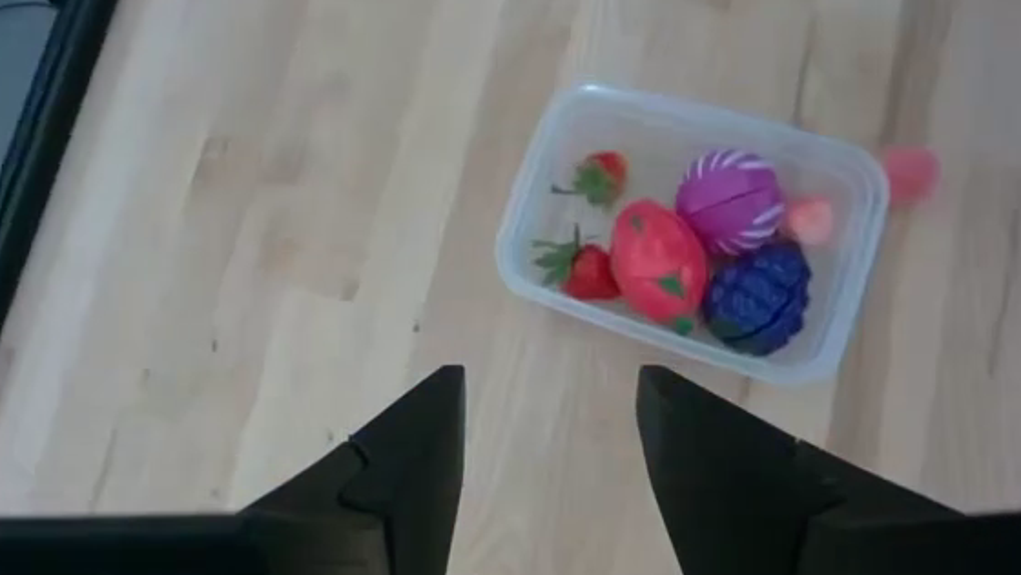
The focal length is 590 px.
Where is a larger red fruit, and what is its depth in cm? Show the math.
Location: (657, 250)
Opposite edges: (612, 240), (705, 286)
Span in the image = √((705 − 612)² + (286 − 240)²) = 104 px
True span ≈ 5.2 cm
Distance from the camera = focal length × true span / span in the image = 590 × 5.2 / 104 = 29.5 cm
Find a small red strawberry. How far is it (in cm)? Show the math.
Location: (600, 172)
Opposite edges: (580, 165), (613, 202)
Span in the image = √((613 − 580)² + (202 − 165)²) = 50 px
True span ≈ 2.9 cm
Distance from the camera = focal length × true span / span in the image = 590 × 2.9 / 50 = 34.2 cm
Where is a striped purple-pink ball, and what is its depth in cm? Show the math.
Location: (730, 203)
Opposite edges: (699, 160), (768, 240)
Span in the image = √((768 − 699)² + (240 − 160)²) = 106 px
True span ≈ 5.3 cm
Distance from the camera = focal length × true span / span in the image = 590 × 5.3 / 106 = 29.5 cm
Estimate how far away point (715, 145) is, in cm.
31.1
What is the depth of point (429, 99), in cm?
38.5
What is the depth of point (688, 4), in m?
0.37
